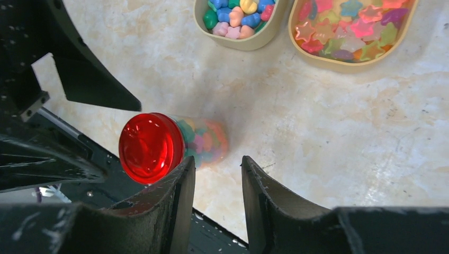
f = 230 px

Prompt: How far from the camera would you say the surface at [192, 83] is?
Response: 32.4cm.

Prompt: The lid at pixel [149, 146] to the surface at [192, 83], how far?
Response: 15.3cm.

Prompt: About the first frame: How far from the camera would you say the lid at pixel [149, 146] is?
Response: 19.4cm.

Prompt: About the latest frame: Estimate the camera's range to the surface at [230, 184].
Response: 30.0cm.

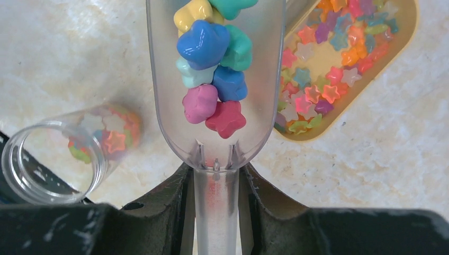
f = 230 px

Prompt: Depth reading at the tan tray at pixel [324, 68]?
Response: 26.8cm.

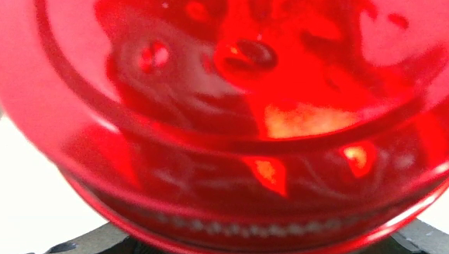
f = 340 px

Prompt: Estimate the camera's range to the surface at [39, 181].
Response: 16.8cm.

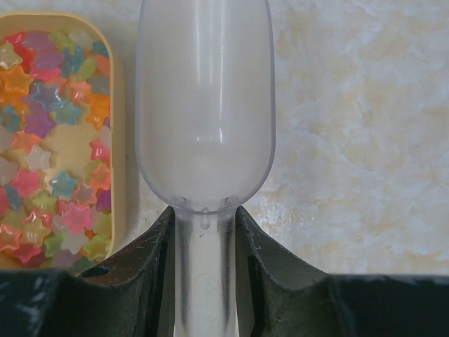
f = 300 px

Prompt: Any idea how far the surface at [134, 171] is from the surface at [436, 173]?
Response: 26.5cm.

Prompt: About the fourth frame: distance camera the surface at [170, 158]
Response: 13.6cm.

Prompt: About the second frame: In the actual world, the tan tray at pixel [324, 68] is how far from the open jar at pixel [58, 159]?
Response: 33.8cm.

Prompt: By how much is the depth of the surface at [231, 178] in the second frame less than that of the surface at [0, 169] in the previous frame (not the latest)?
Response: 5.4cm.

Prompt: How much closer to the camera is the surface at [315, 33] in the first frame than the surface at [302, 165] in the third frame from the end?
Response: 6.1cm.

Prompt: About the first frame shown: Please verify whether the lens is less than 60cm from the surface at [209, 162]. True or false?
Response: True.

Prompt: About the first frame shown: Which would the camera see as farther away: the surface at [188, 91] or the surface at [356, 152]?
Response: The surface at [188, 91].

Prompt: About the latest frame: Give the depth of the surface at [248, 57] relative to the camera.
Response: 13.5cm.

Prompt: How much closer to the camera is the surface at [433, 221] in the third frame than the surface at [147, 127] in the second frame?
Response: 14.1cm.

